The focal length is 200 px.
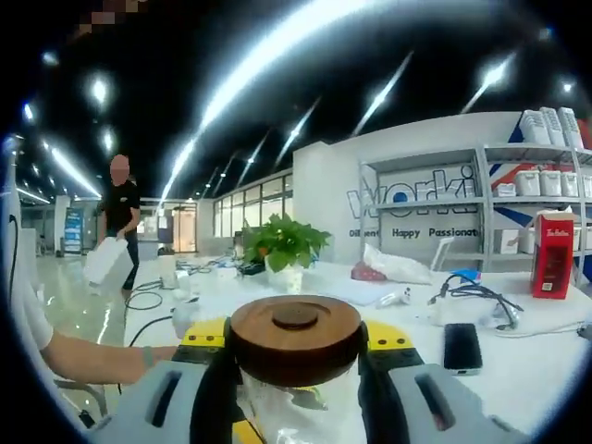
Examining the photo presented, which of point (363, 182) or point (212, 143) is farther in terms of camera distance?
point (212, 143)

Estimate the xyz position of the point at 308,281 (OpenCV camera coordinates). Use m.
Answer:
(0.026, 0.242, 0.842)

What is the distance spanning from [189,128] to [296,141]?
6.963 ft

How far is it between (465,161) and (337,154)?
2.170 metres

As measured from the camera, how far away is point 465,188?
74.31 inches

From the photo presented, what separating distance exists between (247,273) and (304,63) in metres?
2.336

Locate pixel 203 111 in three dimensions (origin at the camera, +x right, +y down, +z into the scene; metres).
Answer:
(-1.532, -1.775, 2.377)

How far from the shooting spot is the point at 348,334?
0.277 ft

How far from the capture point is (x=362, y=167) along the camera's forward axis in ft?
7.642

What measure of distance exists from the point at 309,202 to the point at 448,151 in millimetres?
2501

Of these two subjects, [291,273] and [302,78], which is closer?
[291,273]

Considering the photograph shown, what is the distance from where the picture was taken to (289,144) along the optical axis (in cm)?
391.2

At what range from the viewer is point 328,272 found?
103.7 cm

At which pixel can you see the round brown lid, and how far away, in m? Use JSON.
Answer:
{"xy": [295, 335], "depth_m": 0.084}

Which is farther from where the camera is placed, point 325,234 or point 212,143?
point 212,143

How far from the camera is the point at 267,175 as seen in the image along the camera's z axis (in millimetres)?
5195

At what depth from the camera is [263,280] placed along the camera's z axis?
85.5cm

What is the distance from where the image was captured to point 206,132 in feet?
10.101
